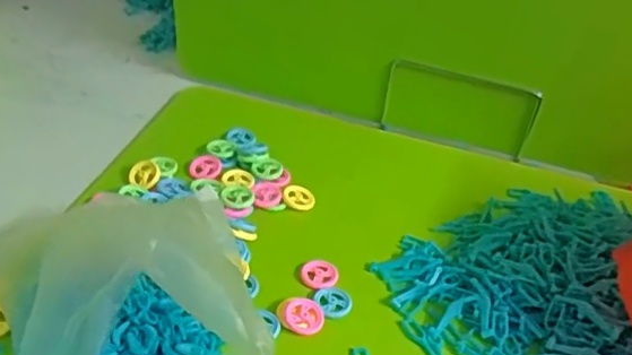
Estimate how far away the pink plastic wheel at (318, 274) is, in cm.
50.2
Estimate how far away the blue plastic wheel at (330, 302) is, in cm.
48.3
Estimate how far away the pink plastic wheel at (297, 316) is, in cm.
46.6
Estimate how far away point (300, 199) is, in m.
0.569
